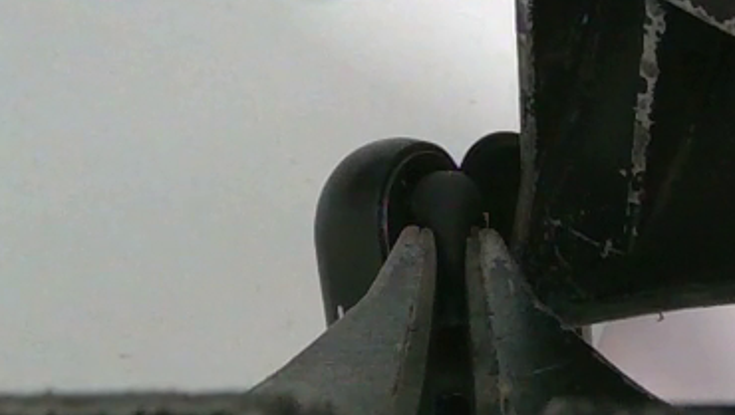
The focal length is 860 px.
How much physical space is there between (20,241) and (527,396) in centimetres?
35.7

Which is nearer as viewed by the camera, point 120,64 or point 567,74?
point 567,74

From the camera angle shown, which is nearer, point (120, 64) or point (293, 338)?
point (120, 64)

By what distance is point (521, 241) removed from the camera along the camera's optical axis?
5.90 inches

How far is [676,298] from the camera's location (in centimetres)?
12.4

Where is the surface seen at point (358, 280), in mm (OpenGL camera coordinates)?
(-1, -13, -153)

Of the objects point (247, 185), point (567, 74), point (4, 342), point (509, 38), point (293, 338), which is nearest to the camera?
point (567, 74)

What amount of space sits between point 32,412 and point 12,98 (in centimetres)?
37.6

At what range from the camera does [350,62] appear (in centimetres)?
47.8

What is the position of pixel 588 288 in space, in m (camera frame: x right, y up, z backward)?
(0.037, -0.013, -0.140)

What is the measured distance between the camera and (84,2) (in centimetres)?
39.1

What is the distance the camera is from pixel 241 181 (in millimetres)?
452

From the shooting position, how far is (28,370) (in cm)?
40.8

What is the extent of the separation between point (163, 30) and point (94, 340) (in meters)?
0.150

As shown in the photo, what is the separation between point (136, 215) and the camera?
423 mm

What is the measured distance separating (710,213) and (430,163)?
56 mm

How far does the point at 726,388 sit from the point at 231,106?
0.386 metres

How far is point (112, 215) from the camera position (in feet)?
1.367

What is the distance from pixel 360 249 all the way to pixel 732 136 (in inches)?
2.68

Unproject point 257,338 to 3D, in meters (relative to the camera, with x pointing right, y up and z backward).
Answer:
(-0.058, -0.070, -0.474)

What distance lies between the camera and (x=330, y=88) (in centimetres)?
47.4

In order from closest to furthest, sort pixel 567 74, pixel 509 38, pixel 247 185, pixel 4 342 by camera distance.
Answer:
1. pixel 567 74
2. pixel 4 342
3. pixel 247 185
4. pixel 509 38
